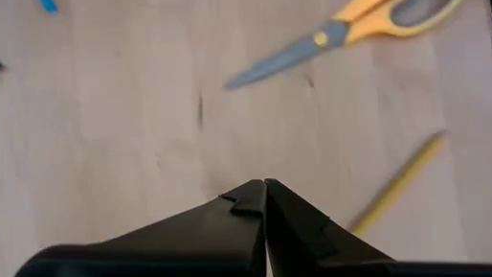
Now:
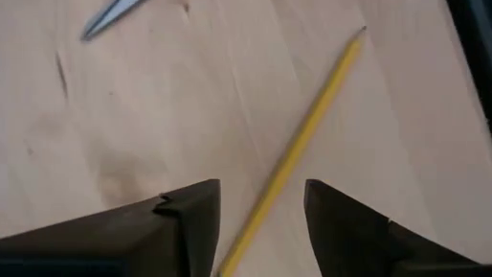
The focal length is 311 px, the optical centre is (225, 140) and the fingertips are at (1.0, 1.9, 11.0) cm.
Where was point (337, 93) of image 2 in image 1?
[416, 175]
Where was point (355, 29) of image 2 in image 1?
[438, 128]
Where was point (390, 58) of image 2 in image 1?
[461, 159]
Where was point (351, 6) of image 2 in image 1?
[438, 112]
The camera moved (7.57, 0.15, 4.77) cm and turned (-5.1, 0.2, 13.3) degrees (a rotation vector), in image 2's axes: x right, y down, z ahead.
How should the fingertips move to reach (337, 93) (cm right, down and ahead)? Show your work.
Same point in image 1: (416, 175)
Lens distortion: small
Without the rotation = (416, 175) rotated by (5.1, -0.2, -13.3) degrees = (414, 103)
Shift in x = 414 - 337 = 77 px
Pixels from centre = 414 - 225 = 189 px
Depth = (focal length × move right - pixels from centre × move ahead) / shift = (311 × 7.57 - 189 × 4.77) / 77 = (2354.27 - 901.53) / 77 = 1452.74 / 77 = 18.9 cm
Right of the camera = (x - centre x) × depth / focal length = (337 - 225) × 18.9 / 311 = 6.8 cm
Down from the camera = (y - centre y) × depth / focal length = (93 - 140) × 18.9 / 311 = -2.9 cm
From the fingertips = (right, down, depth) - fingertips = (6.8, -2.9, 18.9) - (1.0, 1.9, 11.0) = (5.8, -4.8, 7.9) cm
Is that point where the fingertips would close? no
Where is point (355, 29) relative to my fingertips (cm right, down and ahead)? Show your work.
Same point in image 1: (438, 128)
Lens distortion: small
Without the rotation = (438, 128) rotated by (5.1, -0.2, -13.3) degrees = (428, 51)
Shift in x = 428 - 355 = 73 px
Pixels from centre = 428 - 225 = 203 px
Depth = (focal length × move right - pixels from centre × move ahead) / shift = (311 × 7.57 - 203 × 4.77) / 73 = (2354.27 - 968.31) / 73 = 1385.96 / 73 = 19.0 cm
Right of the camera = (x - centre x) × depth / focal length = (355 - 225) × 19.0 / 311 = 7.9 cm
Down from the camera = (y - centre y) × depth / focal length = (29 - 140) × 19.0 / 311 = -6.8 cm
From the fingertips = (right, down, depth) - fingertips = (7.9, -6.8, 19.0) - (1.0, 1.9, 11.0) = (6.9, -8.7, 8.0) cm
Is that point where the fingertips would close? no
